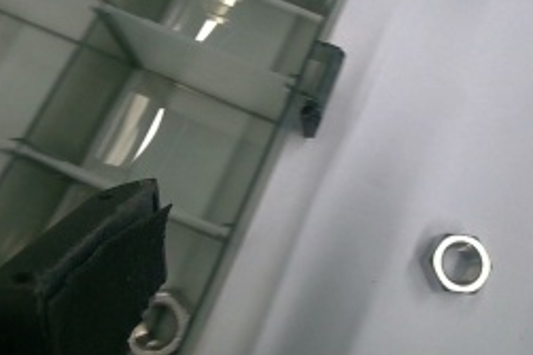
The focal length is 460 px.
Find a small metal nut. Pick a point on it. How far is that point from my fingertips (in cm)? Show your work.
Where the fingertips would meet: at (371, 196), depth ≈ 11.2 cm
Small metal nut: at (461, 283), depth ≈ 16.0 cm
Ahead = object depth - fingertip depth = 16.0 - 11.2 = 4.8 cm
Right of the fingertips ≈ 3.6 cm
Down from the fingertips ≈ 3.3 cm
Straight-line distance = √(ahead² + right² + down²) = √(4.8² + 3.6² + 3.3²) = 6.8 cm
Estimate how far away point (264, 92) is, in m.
0.150
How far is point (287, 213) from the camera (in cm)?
16.8
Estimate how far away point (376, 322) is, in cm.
16.2
